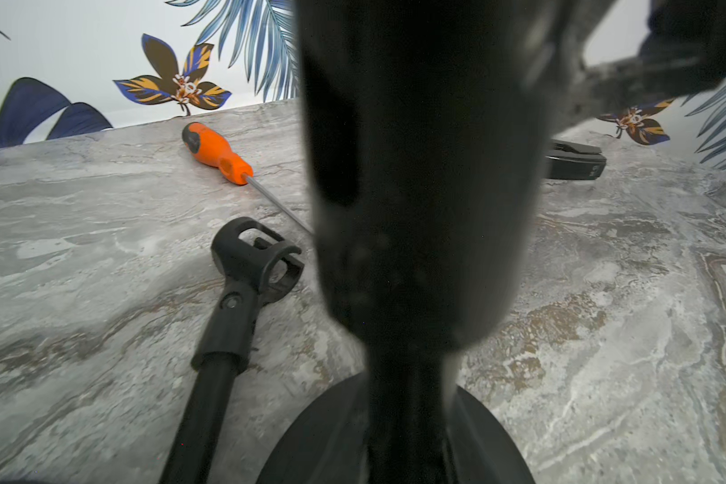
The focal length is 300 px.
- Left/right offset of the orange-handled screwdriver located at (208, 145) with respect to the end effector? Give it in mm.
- Left by 195 mm
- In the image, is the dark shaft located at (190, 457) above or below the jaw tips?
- Below
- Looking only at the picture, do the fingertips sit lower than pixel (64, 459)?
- No
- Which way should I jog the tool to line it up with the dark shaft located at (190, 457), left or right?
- Left
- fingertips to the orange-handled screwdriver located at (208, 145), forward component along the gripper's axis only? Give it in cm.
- ~23.1 cm
